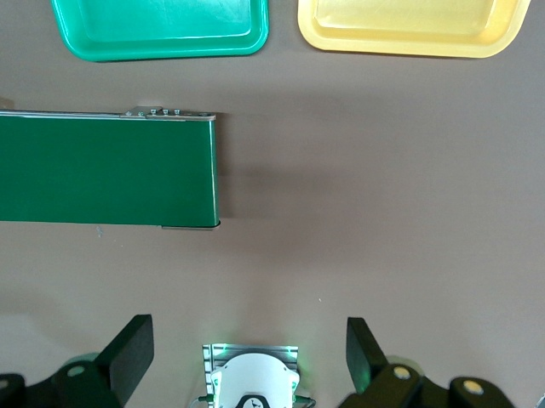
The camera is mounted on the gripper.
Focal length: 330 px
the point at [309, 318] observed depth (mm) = 640
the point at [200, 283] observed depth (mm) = 602
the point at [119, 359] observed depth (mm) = 117
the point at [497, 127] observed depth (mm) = 465
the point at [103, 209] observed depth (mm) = 451
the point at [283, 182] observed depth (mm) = 508
